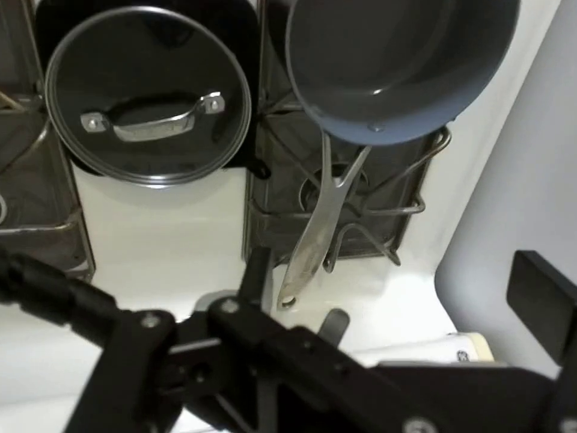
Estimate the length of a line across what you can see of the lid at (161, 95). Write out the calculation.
Real size ≈ 16.7 cm
Edge pixels: (46, 95), (250, 95)
Apparent size = 250 − 46 = 204 px
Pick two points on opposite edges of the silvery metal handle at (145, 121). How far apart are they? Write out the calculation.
Real size ≈ 11.8 cm
Edge pixels: (87, 131), (223, 109)
Apparent size = √((223 − 87)² + (131 − 109)²) = 138 px
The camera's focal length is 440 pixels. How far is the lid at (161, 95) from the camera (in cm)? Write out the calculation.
Distance from the camera = focal length × real size / apparent size = 440 × 16.7 / 204 = 36.0 cm
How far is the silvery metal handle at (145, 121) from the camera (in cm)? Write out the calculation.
Distance from the camera = focal length × real size / apparent size = 440 × 11.8 / 138 = 37.6 cm
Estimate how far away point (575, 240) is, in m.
0.468
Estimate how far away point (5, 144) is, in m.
0.396
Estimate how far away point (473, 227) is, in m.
0.601
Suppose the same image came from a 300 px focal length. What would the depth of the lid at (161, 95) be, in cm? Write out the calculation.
Distance from the camera = focal length × real size / apparent size = 300 × 16.7 / 204 = 24.6 cm
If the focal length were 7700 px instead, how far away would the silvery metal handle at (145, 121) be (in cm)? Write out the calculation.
Distance from the camera = focal length × real size / apparent size = 7700 × 11.8 / 138 = 658.4 cm
